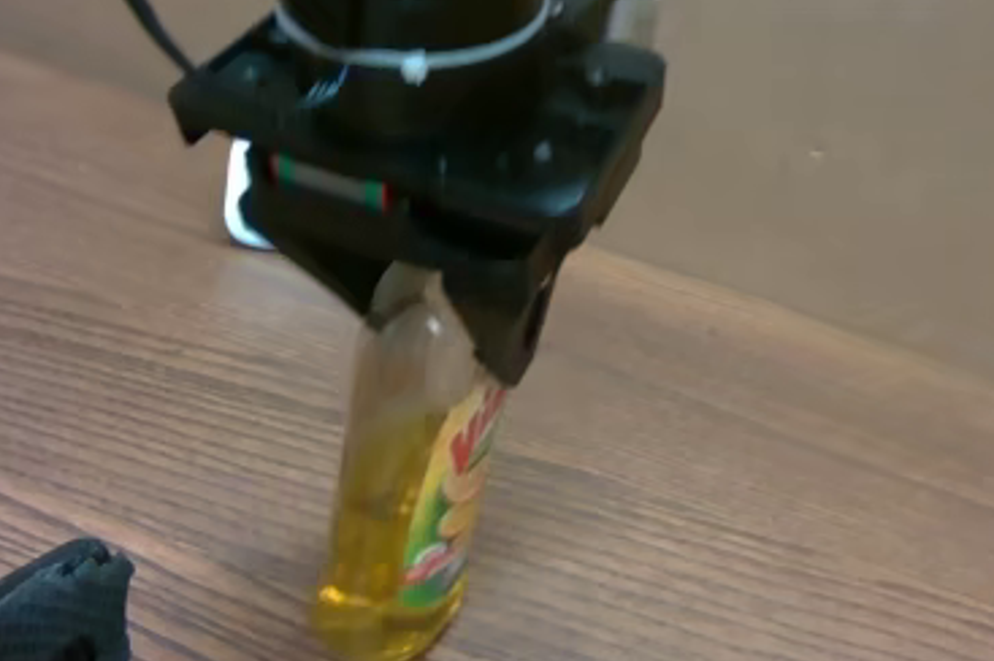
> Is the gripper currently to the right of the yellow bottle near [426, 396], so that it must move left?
Yep.
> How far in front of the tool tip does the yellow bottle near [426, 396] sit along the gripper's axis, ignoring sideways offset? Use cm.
13.4 cm.
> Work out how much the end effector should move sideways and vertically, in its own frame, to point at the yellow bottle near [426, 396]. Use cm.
Left by 4.6 cm, then down by 6.2 cm.
